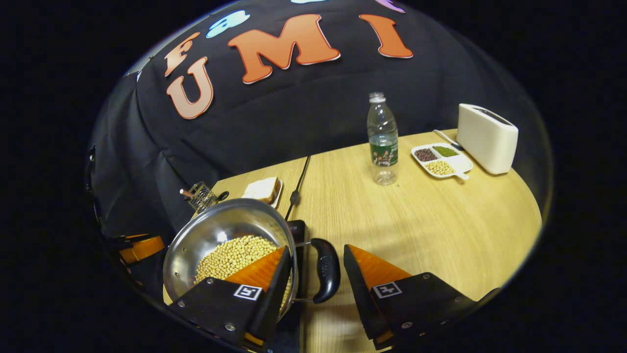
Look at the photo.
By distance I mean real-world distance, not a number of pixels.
The point at 378,264 and the point at 255,267 are 4 inches apart.
Looking through the camera, the point at 395,111 is about 19 inches away.
From where the picture was taken, the point at 217,129 is about 21 inches away.
